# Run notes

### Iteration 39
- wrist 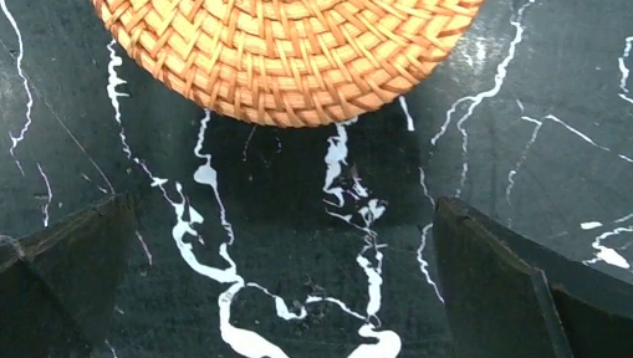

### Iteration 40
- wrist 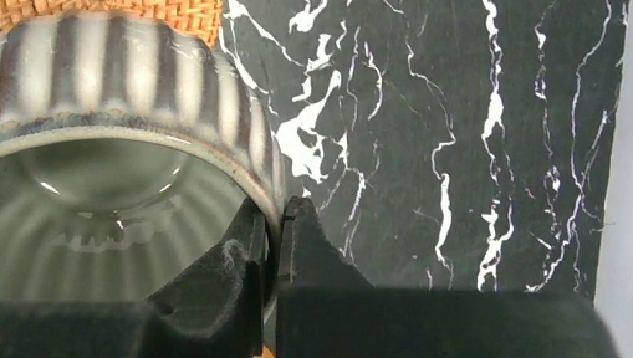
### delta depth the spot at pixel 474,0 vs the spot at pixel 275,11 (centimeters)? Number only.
4.5

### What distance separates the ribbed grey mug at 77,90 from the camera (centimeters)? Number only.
9.9

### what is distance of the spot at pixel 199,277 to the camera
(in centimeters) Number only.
8.9

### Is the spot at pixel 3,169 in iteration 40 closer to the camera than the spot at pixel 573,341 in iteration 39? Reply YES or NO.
NO

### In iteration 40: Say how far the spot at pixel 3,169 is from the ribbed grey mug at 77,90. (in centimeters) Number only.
6.1

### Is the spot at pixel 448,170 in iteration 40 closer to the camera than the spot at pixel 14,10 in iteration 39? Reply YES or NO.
NO

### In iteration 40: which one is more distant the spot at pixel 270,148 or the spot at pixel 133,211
spot at pixel 133,211

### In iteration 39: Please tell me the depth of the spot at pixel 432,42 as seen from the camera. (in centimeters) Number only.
14.0

